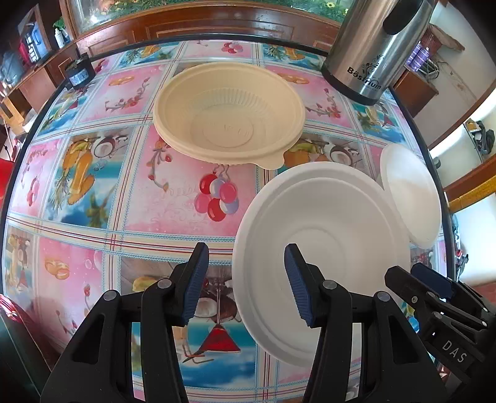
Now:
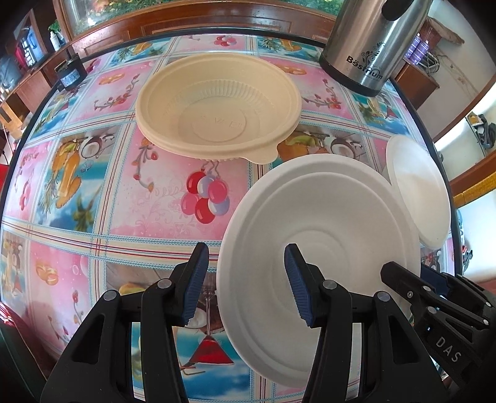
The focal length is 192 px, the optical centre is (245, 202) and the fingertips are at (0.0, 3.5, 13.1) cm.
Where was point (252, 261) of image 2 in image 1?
[261, 256]
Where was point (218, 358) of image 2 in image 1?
[226, 346]
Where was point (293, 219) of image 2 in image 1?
[296, 218]
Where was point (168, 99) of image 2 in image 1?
[181, 105]
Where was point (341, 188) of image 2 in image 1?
[339, 192]
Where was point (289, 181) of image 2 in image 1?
[292, 185]
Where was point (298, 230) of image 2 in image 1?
[301, 229]
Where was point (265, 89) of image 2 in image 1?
[271, 99]
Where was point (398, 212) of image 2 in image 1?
[390, 215]
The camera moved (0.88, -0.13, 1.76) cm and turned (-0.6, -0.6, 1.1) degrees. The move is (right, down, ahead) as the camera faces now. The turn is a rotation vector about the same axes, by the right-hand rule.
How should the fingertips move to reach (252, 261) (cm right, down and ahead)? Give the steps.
Same point in image 1: (261, 256)
Lens distortion: small
Corrected for the turn = (261, 256) rotated by (0.6, 0.6, -1.1) degrees = (264, 254)
Disparity in x = 264 - 252 = 12 px
Pixels from centre = 264 - 245 = 19 px
Depth = (focal length * move right - pixels from centre * move ahead) / disparity = (192 * 0.88 - 19 * 1.76) / 12 = (168.96 - 33.44) / 12 = 135.52 / 12 = 11.3 cm
Right of the camera = (x - centre x) * depth / focal length = (252 - 245) * 11.3 / 192 = 0.4 cm
Down from the camera = (y - centre y) * depth / focal length = (261 - 202) * 11.3 / 192 = 3.5 cm
Offset = (right, down, depth) - fingertips = (0.4, 3.5, 11.3) - (0.0, 3.5, 13.1) = (0.4, 0.0, -1.8) cm
Would closing now pinch that exact spot? yes
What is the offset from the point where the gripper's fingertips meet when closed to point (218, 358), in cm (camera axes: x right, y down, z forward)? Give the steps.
Same point in image 1: (226, 346)
Lens distortion: too large to triangulate
Estimated depth ~ 11.1 cm
Right of the camera ~ -2.1 cm
Down from the camera ~ 12.1 cm
Offset = (right, down, depth) - fingertips = (-2.1, 12.1, 11.1) - (0.0, 3.5, 13.1) = (-2.1, 8.6, -2.0) cm
Would closing now pinch that exact spot? no
